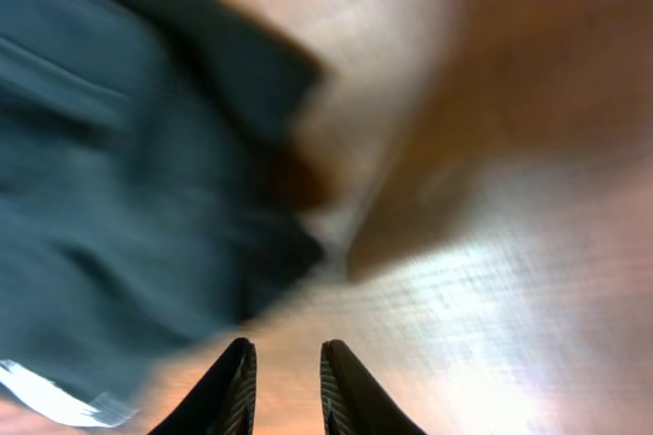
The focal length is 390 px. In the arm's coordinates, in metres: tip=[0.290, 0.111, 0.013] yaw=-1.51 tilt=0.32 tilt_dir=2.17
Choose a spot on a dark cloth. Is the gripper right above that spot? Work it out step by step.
Dark cloth: at (103, 239)
Where the gripper would land: (308, 295)
Offset right in the image ≈ -0.069 m
Offset up in the image ≈ 0.004 m
Image right, in the arm's axes = (cos(yaw), sin(yaw)) = (cos(-1.51), sin(-1.51)) = (0.061, -0.998)
Image up, in the arm's axes = (-sin(yaw), cos(yaw)) = (0.998, 0.061)
Move = offset right × image right + offset up × image up = -0.069 × (0.061, -0.998) + 0.004 × (0.998, 0.061) = (0.000, 0.069) m
Goal = tip + move = (0.290, 0.111) + (0.000, 0.069) = (0.290, 0.180) m
Length of the move = √(0.000² + 0.069²) = 0.069 m
Lined up (within 0.02 m)? 0.069 ≥ 0.02, so no
